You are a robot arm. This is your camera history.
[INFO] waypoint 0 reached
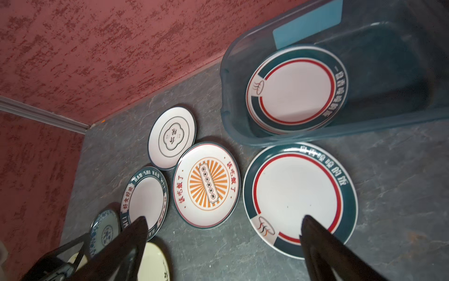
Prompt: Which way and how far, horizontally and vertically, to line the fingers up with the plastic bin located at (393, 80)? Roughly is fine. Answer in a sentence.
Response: The offset is 30 centimetres to the right and 5 centimetres up.

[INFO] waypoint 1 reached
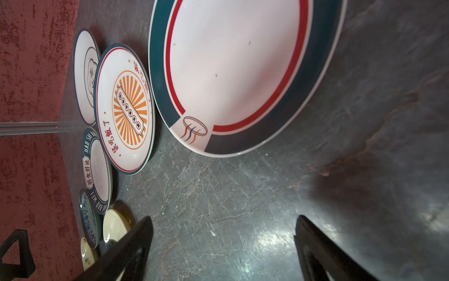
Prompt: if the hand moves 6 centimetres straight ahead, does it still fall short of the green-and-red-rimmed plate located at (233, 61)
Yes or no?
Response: Yes

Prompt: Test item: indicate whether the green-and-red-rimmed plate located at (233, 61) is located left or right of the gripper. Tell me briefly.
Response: Right!

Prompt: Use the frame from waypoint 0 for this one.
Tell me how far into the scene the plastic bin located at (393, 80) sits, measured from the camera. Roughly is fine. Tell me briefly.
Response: Depth: 27 centimetres.

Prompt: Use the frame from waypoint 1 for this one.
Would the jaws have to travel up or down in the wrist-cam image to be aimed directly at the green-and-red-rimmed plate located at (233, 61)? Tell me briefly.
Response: Up, as the camera sees it.

